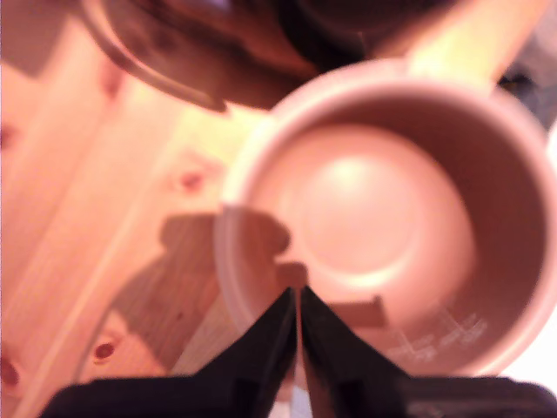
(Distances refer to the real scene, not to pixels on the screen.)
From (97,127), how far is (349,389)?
0.297m

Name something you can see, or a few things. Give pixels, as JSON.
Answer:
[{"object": "metallic pot", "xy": [365, 210]}]

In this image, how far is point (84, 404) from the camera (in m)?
0.055

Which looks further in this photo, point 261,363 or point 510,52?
point 510,52

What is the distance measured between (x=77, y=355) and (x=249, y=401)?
0.315 meters

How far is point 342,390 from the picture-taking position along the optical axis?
71mm

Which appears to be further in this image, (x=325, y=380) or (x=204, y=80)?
(x=204, y=80)

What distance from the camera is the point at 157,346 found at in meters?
0.322

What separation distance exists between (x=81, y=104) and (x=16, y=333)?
193mm

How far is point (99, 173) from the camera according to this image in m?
0.308

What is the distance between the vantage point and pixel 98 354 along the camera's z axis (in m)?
0.323

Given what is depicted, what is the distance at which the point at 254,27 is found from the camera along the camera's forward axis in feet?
0.964

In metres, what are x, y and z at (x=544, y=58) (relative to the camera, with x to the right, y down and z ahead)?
(0.197, -0.111, 0.295)

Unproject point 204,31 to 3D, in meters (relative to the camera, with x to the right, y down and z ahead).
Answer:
(-0.058, -0.131, 0.295)

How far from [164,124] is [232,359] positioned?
251 mm

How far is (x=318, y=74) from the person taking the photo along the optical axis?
299mm

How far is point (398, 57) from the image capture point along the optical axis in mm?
293
